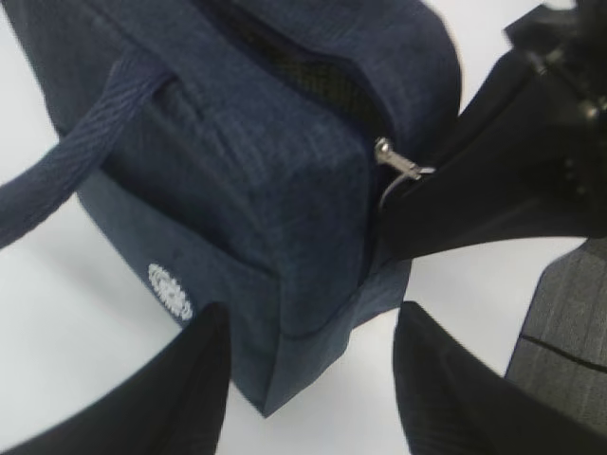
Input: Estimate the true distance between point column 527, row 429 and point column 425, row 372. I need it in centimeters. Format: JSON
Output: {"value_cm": 2.8}
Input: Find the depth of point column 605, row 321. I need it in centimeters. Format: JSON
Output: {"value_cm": 107.7}
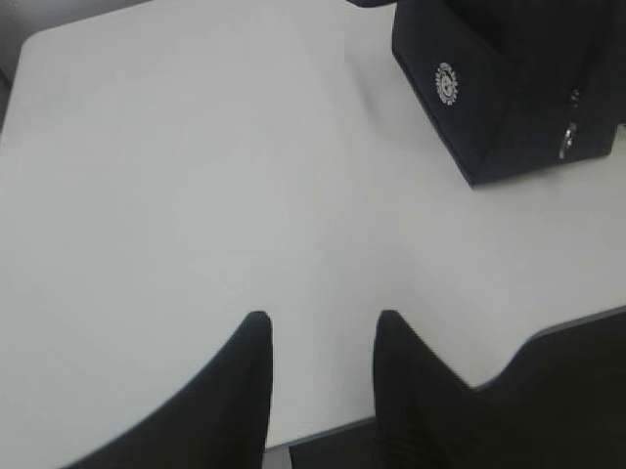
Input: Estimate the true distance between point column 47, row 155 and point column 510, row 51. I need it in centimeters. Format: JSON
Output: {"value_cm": 46.8}
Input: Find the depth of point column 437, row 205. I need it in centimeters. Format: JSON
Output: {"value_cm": 41.2}
